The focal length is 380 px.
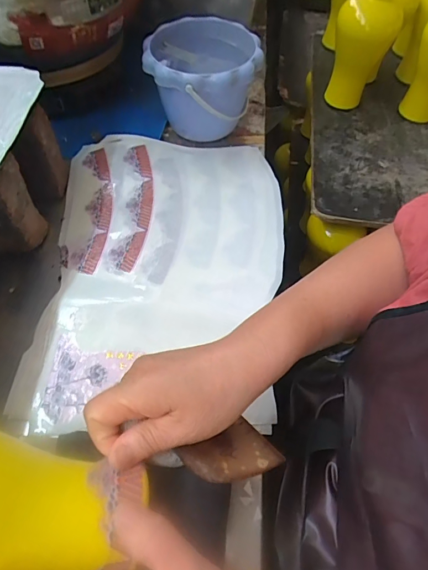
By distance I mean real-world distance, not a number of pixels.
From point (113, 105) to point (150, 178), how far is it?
193 millimetres

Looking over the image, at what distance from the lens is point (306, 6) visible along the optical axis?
203.6cm

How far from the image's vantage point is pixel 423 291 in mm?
262

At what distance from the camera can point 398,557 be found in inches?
7.59

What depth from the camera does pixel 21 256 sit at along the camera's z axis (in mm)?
457

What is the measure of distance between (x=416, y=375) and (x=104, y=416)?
19.2 cm

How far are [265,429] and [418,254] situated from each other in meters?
0.206

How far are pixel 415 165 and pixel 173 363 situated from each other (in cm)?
64.1

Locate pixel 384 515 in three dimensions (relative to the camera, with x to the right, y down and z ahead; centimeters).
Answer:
(9.5, 12.8, 20.8)

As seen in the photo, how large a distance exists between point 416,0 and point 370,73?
0.212 meters

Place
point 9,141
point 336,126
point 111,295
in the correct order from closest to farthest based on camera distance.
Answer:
point 9,141
point 111,295
point 336,126

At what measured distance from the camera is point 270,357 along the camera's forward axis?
26.0cm

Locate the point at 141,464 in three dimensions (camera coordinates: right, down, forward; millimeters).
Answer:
(-48, 120, 249)

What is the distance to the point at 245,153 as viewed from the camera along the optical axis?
0.565m

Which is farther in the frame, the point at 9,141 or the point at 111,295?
the point at 111,295

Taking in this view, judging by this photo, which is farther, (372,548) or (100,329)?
(100,329)

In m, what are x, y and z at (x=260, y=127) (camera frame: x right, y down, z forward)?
(0.073, -0.247, 0.598)

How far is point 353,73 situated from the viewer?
0.768 metres

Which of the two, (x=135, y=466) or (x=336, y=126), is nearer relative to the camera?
(x=135, y=466)

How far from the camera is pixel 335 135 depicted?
28.35 inches

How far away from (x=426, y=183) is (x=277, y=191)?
318mm

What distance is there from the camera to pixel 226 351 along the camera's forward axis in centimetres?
26.1

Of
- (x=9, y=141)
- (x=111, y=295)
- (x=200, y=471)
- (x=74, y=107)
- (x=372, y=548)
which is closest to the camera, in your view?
(x=372, y=548)
